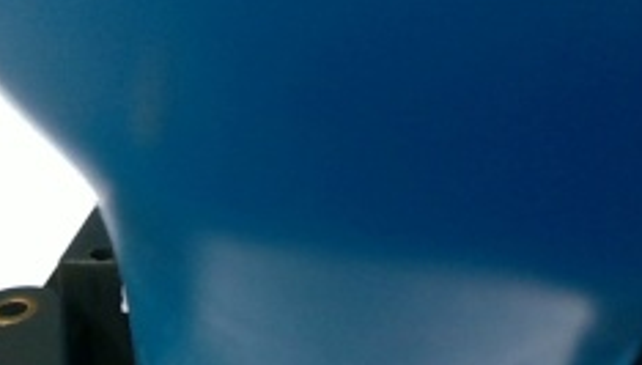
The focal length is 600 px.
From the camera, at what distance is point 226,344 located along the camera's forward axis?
67mm

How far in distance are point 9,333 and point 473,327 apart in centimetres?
5.1

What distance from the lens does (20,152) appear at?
22.7 cm

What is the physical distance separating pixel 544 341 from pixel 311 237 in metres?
0.026

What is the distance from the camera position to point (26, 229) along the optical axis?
19.9 centimetres

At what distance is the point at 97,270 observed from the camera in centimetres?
7.5

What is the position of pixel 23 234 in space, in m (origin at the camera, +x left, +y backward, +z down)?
(0.103, -0.197, 0.018)

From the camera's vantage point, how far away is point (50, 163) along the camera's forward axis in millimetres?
223

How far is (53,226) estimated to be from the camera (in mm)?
201

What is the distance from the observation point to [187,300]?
0.066m

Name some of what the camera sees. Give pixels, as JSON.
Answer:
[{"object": "blue bottle", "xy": [396, 116]}]

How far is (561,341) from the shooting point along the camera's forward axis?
6.3 centimetres

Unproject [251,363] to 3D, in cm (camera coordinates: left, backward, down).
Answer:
(0.8, -6.7, 2.0)

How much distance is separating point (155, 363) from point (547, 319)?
47 mm
